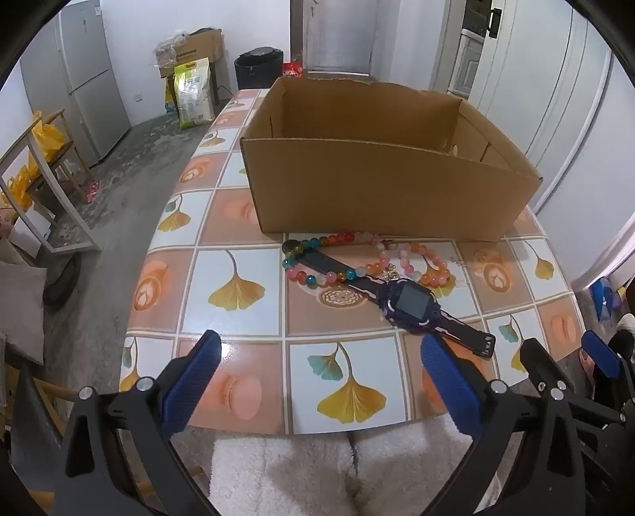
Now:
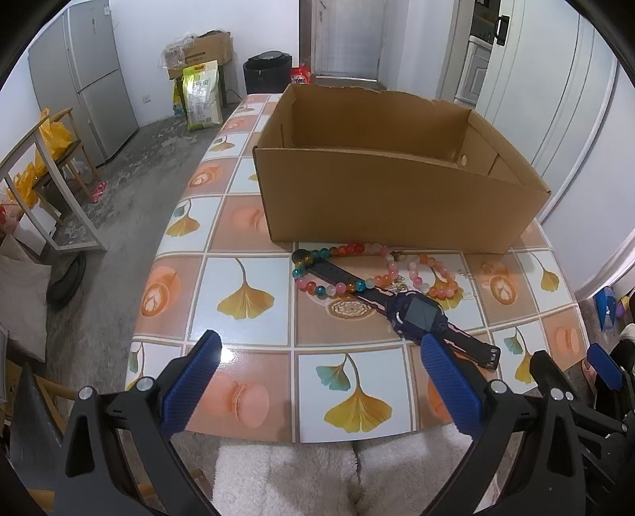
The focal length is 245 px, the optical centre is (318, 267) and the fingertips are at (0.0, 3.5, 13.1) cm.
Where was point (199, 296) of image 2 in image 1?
[190, 289]
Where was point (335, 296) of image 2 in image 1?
[326, 285]
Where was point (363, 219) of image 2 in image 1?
[352, 206]
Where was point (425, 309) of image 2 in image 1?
[417, 297]
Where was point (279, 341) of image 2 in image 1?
[271, 332]
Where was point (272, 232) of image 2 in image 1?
[261, 223]
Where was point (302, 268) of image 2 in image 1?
[292, 258]
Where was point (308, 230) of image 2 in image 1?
[298, 219]
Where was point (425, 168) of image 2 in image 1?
[414, 154]
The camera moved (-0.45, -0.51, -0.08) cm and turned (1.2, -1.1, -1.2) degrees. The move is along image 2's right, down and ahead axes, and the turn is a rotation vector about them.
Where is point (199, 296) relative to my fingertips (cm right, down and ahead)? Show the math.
In image 1: (190, 289)
Lens distortion: too large to triangulate
Estimated depth ≈ 21.0 cm
Right of the camera ≈ -11.2 cm
Down from the camera ≈ 2.7 cm
From the fingertips = (right, down, depth) - fingertips = (-11.2, 2.7, 21.0) - (0.0, 3.5, 13.1) = (-11.2, -0.8, 7.9) cm
Between the fingers? no
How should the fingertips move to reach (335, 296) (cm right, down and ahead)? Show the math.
In image 1: (326, 285)
Lens distortion: small
Corrected for the turn = (326, 285) rotated by (-1.2, 1.1, 1.2) degrees = (330, 290)
Shift in y = 290 - 296 = -6 px, too small to triangulate
Estimated depth ≈ 21.9 cm
Right of the camera = (x - centre x) · depth / focal length = (335 - 318) · 21.9 / 245 = 1.5 cm
Down from the camera = (y - centre y) · depth / focal length = (296 - 267) · 21.9 / 245 = 2.6 cm
From the fingertips = (right, down, depth) - fingertips = (1.5, 2.6, 21.9) - (0.0, 3.5, 13.1) = (1.5, -0.9, 8.8) cm
Between the fingers? no
